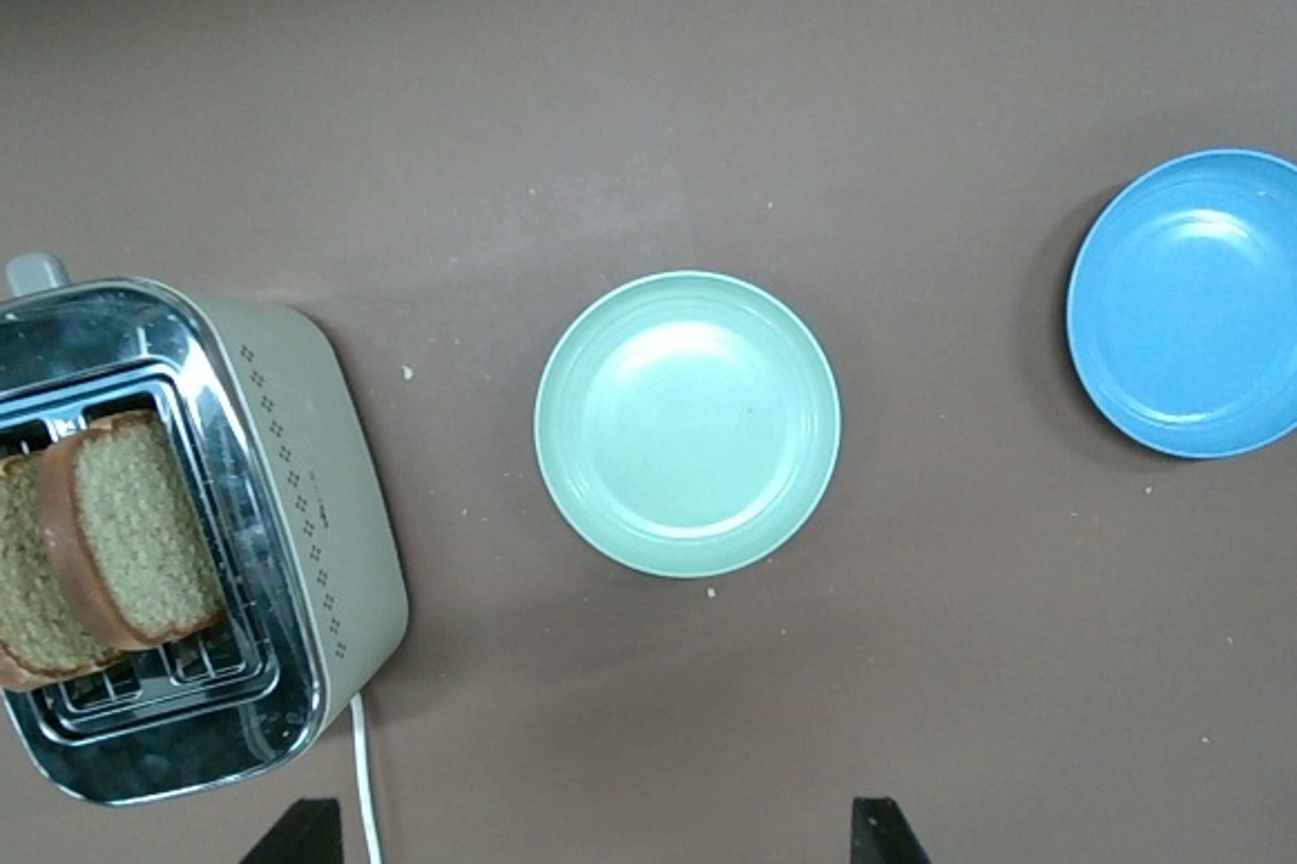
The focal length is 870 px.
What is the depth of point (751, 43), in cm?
55.6
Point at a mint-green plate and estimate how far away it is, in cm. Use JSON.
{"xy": [688, 407], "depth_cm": 57.8}
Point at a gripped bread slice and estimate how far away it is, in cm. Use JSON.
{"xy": [135, 563], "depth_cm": 38.3}
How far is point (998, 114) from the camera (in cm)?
56.4
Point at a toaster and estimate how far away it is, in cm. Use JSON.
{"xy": [224, 704], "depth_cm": 41.8}
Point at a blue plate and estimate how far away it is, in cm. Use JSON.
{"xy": [1215, 291], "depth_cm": 57.3}
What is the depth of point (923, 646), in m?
0.609
